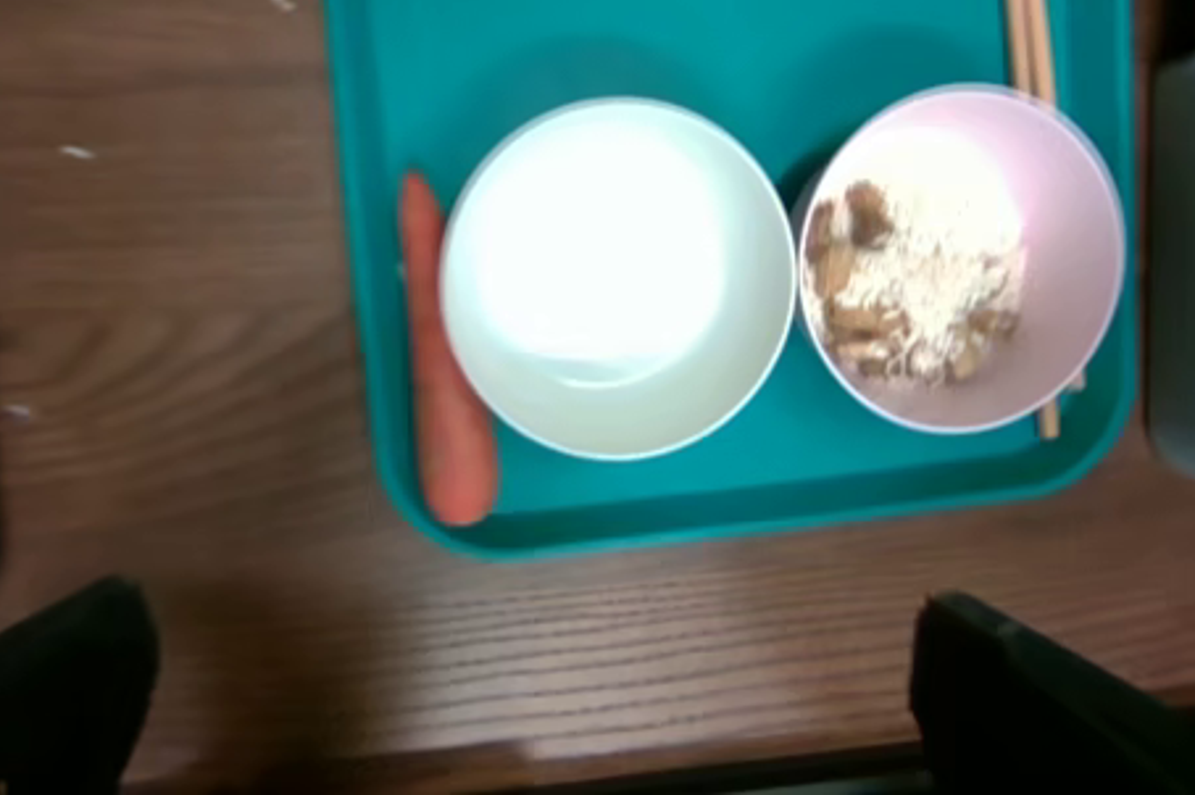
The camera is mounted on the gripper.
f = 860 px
<question>To head to the pale pink bowl @ [1062, 180], should the carrot move down or up in the image?</question>
<answer>Up.</answer>
<question>Is the 22 centimetres finger gap wide enough to fit the empty white bowl @ [611, 277]? Answer yes or no.</question>
<answer>Yes.</answer>
<question>what's the camera-frame offset from the empty white bowl @ [611, 277] to the beige food scraps @ [909, 280] (left/right, up/down, forward/back)?</question>
<answer>Right: 11 centimetres; down: 0 centimetres; back: 1 centimetre.</answer>
<question>which way does the beige food scraps need to move to get to the carrot? left or right?</question>
<answer>Left.</answer>
